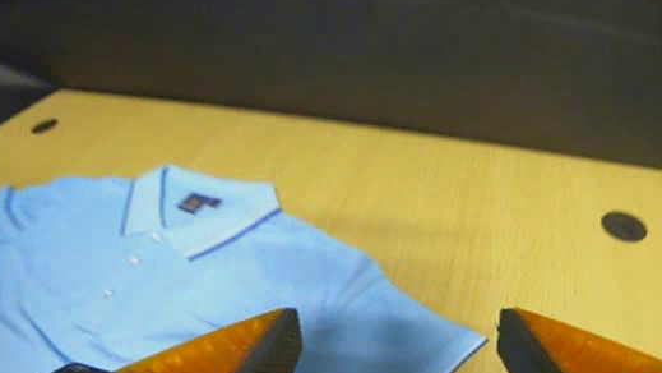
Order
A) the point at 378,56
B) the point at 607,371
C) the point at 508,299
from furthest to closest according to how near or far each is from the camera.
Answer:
the point at 378,56 > the point at 508,299 > the point at 607,371

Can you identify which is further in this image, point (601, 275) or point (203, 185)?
point (203, 185)

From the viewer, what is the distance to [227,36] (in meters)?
0.423

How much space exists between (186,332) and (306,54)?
351mm

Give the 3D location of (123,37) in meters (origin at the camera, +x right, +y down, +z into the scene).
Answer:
(-0.322, -0.239, 0.459)

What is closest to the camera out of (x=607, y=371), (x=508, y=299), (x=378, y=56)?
(x=607, y=371)

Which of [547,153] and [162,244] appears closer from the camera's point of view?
[162,244]

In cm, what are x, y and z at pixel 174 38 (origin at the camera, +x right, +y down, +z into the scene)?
(-21.9, -21.6, 44.5)

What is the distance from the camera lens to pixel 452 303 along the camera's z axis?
12.02 inches

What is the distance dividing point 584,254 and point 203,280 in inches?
15.00

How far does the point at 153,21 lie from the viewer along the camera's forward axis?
1.370ft

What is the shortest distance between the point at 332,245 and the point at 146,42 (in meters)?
0.410

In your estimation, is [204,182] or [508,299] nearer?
[508,299]

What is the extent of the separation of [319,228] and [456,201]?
0.506ft

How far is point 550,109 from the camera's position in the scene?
395 millimetres

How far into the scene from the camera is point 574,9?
10.58 inches

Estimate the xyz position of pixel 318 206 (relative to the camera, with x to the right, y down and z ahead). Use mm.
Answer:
(-14, 23, 408)

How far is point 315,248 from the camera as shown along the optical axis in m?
0.352

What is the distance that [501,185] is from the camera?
43.3cm

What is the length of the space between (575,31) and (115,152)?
1.961 ft

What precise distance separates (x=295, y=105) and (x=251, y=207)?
7.67 inches

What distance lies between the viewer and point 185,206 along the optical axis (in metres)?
0.395

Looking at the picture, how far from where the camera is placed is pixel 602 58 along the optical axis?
11.98 inches
